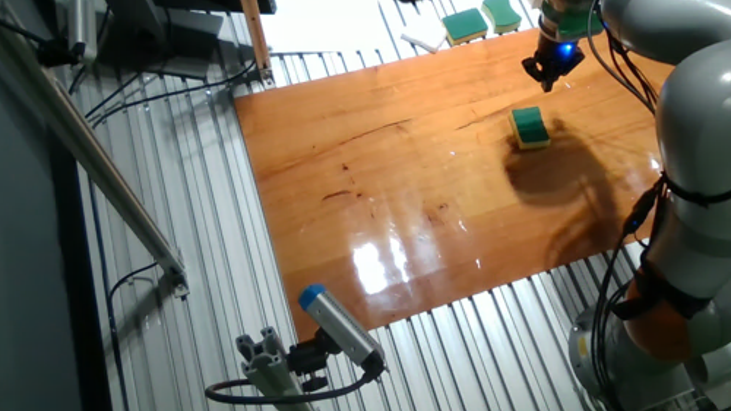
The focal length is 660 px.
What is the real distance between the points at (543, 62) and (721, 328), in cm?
56.5
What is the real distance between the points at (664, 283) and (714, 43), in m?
0.330
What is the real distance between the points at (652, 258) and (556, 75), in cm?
47.9
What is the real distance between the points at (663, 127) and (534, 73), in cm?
51.4
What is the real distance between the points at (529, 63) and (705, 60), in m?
0.524
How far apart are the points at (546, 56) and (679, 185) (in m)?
0.481
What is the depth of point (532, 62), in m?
1.253
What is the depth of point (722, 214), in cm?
82.0
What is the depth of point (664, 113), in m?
0.769
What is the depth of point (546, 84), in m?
1.315
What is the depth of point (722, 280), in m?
0.883
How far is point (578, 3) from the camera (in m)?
1.093
